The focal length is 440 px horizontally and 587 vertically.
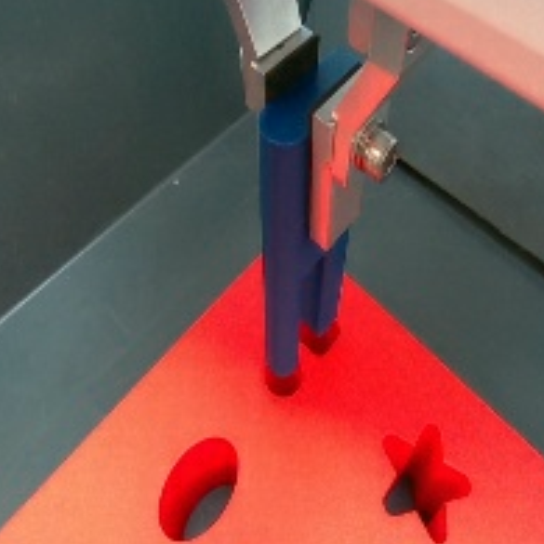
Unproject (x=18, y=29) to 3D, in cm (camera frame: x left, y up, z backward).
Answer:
(13.9, 10.0, -24.4)

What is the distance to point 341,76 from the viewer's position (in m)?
0.13

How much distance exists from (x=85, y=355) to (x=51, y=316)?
3.5 centimetres

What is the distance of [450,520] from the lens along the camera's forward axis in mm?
171

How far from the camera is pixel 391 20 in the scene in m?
0.09

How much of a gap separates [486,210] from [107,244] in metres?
0.27

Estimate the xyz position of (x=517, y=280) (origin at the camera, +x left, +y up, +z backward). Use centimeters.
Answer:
(-16.6, -0.4, -28.8)

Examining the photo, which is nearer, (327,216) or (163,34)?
(327,216)

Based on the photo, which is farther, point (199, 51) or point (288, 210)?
point (199, 51)

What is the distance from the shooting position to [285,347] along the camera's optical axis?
177mm

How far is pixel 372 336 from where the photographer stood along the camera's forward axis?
0.21m

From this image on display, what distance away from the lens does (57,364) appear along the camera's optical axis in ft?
0.87

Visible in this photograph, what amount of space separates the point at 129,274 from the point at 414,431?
19.8 centimetres

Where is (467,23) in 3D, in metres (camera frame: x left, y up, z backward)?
(-0.030, 0.029, -0.067)

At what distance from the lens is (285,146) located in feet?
0.39

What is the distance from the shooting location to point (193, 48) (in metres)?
0.32

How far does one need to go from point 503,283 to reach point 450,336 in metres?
0.05

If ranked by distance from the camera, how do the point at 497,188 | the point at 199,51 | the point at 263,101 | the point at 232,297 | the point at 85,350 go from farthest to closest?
1. the point at 199,51
2. the point at 497,188
3. the point at 85,350
4. the point at 232,297
5. the point at 263,101

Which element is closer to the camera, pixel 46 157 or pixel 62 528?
pixel 62 528

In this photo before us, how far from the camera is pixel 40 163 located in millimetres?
272

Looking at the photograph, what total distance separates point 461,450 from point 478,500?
16 mm

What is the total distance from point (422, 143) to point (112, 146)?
22.3 cm

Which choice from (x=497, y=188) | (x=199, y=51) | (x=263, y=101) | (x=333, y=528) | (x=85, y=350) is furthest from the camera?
(x=199, y=51)
